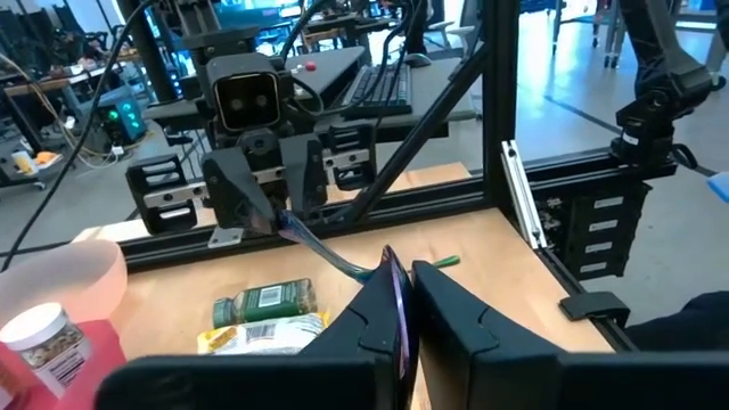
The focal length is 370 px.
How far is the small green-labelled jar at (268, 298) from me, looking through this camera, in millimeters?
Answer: Roughly 398 mm from the viewpoint.
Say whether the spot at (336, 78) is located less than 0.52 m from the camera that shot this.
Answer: no
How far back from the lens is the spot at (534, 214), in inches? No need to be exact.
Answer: Roughly 19 in from the viewpoint.
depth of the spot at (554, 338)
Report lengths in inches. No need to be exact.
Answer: The depth is 14 in.
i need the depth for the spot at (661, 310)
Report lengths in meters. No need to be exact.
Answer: 1.33 m from the camera.
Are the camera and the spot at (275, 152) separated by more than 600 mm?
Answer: no
